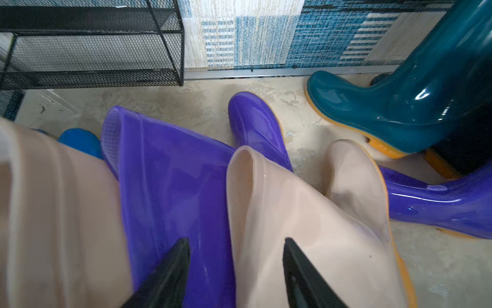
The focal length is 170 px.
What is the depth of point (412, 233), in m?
0.309
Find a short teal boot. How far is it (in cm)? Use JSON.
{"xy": [407, 111], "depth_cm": 28.4}
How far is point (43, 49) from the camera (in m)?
0.347
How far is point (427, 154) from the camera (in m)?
0.347
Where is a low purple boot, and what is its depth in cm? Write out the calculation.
Location: (255, 125)
Opposite edges: (236, 140), (281, 127)
Apparent size = √((281 − 236)² + (140 − 127)²) = 47 px
Actual size ≈ 8.0 cm
Depth = focal length × actual size ÷ apparent size = 170 × 8.0 ÷ 47 = 28.9 cm
